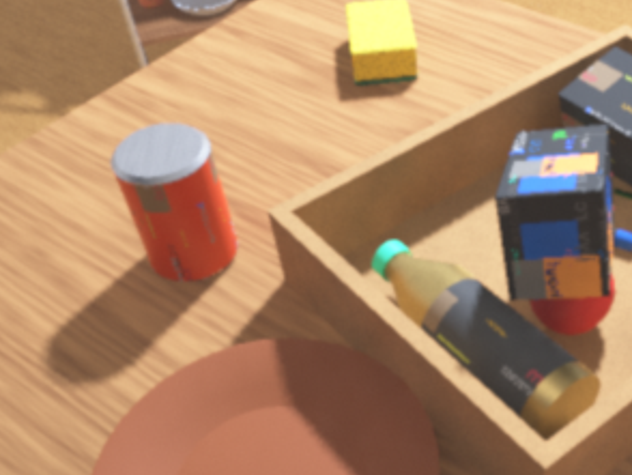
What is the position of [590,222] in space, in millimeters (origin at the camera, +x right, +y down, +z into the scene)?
(170, -10, 511)

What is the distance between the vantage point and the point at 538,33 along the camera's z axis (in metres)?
0.943

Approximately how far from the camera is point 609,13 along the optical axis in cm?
271.6

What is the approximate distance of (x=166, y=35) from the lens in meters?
2.385

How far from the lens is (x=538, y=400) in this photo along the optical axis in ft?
1.695

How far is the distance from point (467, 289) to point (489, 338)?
4.6 cm

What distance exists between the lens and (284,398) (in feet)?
2.010

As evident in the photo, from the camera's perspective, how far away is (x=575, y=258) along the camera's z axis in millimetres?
525

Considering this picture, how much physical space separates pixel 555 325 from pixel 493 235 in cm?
13.6

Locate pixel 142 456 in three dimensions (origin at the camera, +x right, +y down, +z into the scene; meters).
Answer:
(-0.116, 0.149, 0.586)

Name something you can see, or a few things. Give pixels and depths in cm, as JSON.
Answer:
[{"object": "sponge", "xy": [381, 41], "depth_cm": 88.9}, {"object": "bottle", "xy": [491, 340], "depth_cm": 55.2}]

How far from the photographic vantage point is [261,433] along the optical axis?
0.596 m

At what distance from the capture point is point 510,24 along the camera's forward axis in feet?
3.158
